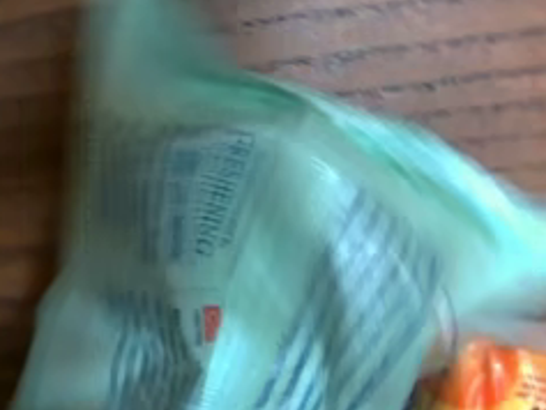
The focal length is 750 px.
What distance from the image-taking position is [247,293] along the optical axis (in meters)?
0.108

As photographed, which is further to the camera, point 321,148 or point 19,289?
point 19,289

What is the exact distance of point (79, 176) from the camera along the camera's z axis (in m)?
0.138

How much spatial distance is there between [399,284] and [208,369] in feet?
0.101

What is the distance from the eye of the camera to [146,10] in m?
0.134

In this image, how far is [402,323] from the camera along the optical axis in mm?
114

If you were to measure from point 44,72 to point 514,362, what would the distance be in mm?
96

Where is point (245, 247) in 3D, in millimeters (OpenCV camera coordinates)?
(-4, 6, 107)

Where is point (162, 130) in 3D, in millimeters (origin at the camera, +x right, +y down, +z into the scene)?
(-17, -11, 116)

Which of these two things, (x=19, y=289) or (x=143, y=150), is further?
(x=19, y=289)

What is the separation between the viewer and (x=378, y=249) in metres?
0.110

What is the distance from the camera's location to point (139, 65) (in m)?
0.132

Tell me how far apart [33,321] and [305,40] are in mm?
74

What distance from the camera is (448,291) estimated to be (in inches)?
4.61

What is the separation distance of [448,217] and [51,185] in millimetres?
71

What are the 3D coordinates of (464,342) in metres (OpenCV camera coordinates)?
(0.032, 0.023, 0.125)

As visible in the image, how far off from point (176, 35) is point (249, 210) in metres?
0.045

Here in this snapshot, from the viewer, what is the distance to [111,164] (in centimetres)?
12.8

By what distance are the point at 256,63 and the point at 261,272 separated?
47mm

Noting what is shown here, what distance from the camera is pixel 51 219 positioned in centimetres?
13.9
